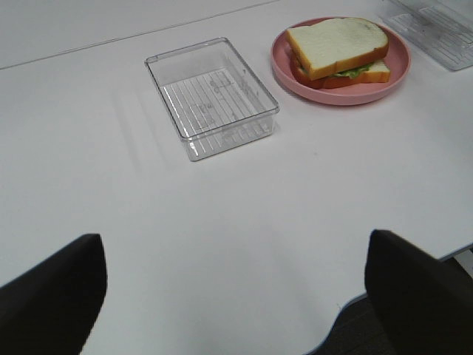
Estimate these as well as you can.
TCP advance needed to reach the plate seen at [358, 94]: 40.2 centimetres
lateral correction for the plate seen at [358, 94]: right
